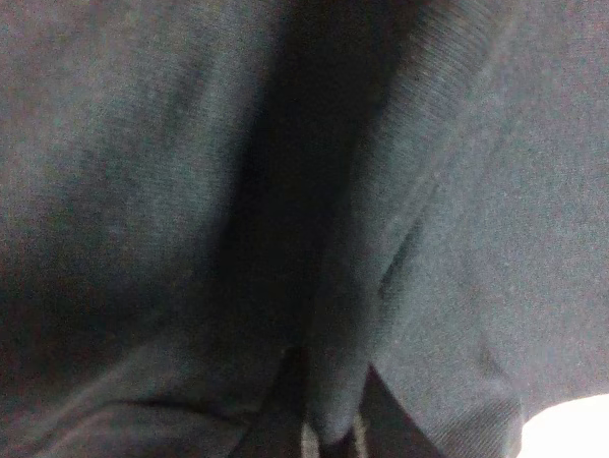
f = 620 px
(1) Where along the depth axis is point (x=110, y=189), counting from the camera? Answer in mm. Return JSON.
Solution: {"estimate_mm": 98}
(2) closest to cam between point (x=182, y=391) and point (x=88, y=42)? Return JSON.
Solution: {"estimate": "point (x=88, y=42)"}
(3) Distance of point (x=107, y=405) from the lens? Answer in mm. Return JSON.
Solution: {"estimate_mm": 102}
(4) Estimate the camera's range to point (x=104, y=242). Answer in mm. Return JSON.
Solution: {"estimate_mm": 100}
(5) Checking: how far is point (x=52, y=130) from my camera right now? Answer in mm. Return JSON.
Solution: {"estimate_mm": 91}
(6) Can you tell how far point (x=466, y=69) is from the camera? Answer in mm. Return JSON.
Solution: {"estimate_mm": 110}
(7) In three-dimensional space, how far apart are point (x=52, y=130) and point (x=88, y=42)? Answer in mm. Return JSON.
Solution: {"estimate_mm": 14}
